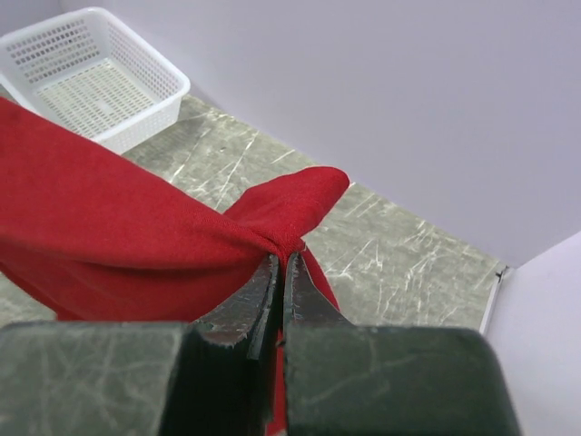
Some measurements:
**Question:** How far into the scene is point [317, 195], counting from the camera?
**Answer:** Approx. 16.3cm

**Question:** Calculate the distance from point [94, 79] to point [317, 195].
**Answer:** Approx. 86.4cm

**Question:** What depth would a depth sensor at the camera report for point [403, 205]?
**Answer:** Approx. 73.6cm

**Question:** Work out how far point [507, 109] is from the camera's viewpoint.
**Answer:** Approx. 48.5cm

